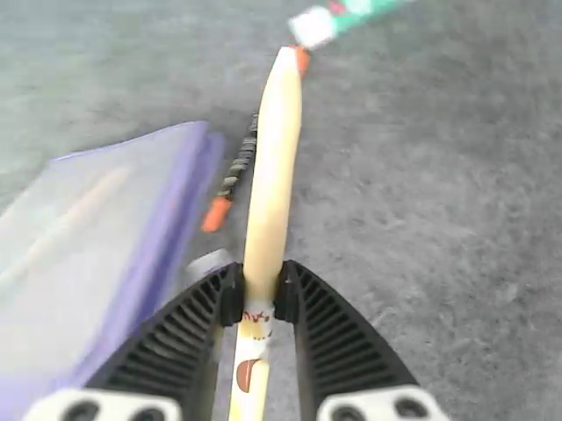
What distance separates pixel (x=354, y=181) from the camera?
approx. 27.4 cm
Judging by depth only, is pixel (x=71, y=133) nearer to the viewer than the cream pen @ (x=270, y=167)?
no
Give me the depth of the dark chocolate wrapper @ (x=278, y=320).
dark chocolate wrapper not found
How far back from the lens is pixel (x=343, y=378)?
approx. 8.4 cm
